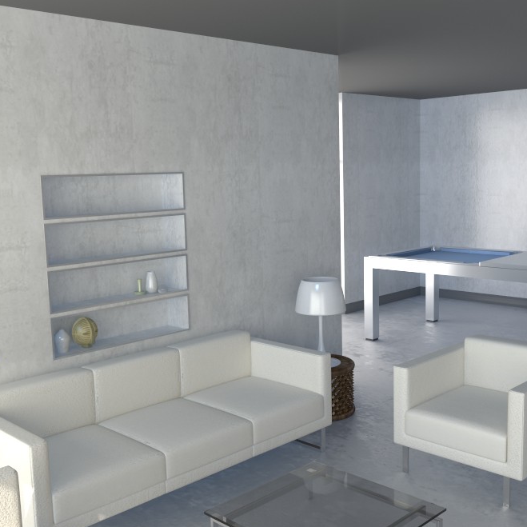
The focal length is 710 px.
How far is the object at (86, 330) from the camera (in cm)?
405.3
